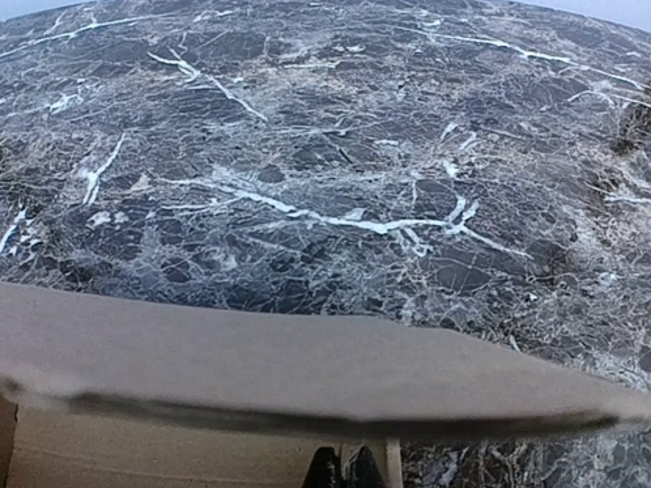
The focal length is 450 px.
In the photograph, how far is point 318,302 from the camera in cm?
22.0

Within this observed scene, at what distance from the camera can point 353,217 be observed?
25.3 cm

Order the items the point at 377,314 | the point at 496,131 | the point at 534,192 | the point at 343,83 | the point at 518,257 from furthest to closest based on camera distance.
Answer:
the point at 343,83 → the point at 496,131 → the point at 534,192 → the point at 518,257 → the point at 377,314

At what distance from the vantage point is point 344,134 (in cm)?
29.7

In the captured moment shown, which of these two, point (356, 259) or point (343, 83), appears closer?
point (356, 259)

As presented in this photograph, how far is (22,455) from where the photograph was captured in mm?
163

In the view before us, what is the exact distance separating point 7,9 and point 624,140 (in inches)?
31.46

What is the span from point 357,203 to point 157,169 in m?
0.133

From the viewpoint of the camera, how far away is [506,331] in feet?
0.685

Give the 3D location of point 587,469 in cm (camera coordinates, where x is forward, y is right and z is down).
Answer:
(16.4, 12.0, 10.5)

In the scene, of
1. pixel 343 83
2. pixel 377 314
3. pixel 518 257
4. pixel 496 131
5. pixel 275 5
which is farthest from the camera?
pixel 275 5

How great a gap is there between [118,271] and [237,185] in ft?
0.289

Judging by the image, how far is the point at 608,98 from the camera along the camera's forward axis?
1.128 ft

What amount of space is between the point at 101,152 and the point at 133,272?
0.115 metres

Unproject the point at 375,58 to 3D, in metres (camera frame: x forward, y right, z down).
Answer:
(0.360, 0.042, -0.159)

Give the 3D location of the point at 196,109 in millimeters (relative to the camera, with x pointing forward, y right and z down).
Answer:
(315, -97, -100)

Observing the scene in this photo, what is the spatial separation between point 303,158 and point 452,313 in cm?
13.5

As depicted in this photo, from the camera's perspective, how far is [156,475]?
16.4cm

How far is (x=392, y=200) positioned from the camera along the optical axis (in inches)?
10.26

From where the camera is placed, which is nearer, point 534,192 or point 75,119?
point 534,192

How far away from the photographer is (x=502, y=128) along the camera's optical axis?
30.5cm

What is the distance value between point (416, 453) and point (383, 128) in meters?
0.211

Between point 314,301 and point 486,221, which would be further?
point 486,221
